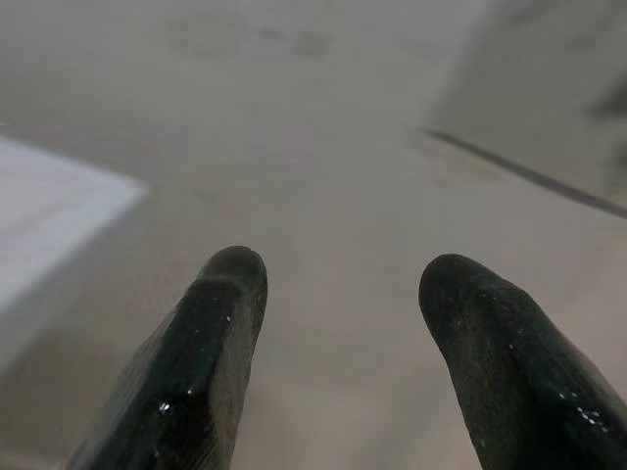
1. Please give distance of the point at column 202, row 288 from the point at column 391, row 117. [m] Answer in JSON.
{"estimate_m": 0.380}
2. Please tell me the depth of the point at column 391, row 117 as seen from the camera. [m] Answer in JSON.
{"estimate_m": 0.415}
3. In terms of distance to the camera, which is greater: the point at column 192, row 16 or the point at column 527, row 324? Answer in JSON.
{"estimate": "point at column 192, row 16"}
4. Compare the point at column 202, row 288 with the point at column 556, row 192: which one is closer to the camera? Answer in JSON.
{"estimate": "point at column 202, row 288"}
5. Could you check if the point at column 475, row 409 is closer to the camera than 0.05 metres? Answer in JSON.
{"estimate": false}
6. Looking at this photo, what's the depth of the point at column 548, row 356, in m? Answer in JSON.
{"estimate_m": 0.060}
